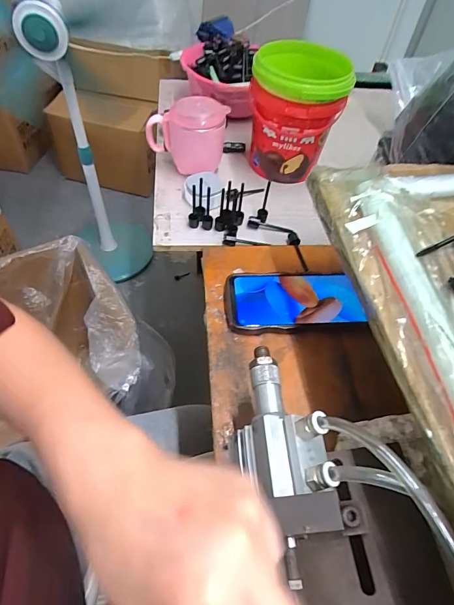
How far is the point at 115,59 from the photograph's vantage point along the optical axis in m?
0.900

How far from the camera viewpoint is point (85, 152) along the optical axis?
3.488 ft

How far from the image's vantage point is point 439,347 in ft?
0.754

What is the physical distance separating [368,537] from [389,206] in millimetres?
253

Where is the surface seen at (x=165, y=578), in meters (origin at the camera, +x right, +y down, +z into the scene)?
(-0.023, 0.104, 0.138)

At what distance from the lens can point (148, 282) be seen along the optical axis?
53.30 inches

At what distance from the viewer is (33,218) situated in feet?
5.283

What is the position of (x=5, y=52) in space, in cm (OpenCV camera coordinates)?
(-81.0, -91.5, 134.1)

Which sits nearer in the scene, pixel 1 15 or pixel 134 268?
pixel 1 15

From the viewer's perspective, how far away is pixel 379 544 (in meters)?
0.248

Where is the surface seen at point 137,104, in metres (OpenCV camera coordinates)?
(-0.362, -0.799, 1.481)

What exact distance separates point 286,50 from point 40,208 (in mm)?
1377

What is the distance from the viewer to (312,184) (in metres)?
0.365

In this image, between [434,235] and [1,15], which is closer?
[434,235]

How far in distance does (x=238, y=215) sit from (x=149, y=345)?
0.523 meters

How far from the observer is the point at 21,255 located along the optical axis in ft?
2.542

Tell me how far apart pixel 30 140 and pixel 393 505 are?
1.865 metres

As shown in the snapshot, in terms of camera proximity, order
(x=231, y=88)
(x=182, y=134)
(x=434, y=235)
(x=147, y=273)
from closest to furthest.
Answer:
(x=434, y=235) → (x=182, y=134) → (x=231, y=88) → (x=147, y=273)

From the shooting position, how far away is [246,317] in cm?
39.8

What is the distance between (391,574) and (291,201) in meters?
0.454

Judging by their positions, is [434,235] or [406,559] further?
[434,235]

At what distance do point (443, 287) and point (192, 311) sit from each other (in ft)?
3.337

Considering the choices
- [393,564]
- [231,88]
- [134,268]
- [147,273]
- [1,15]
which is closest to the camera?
[393,564]
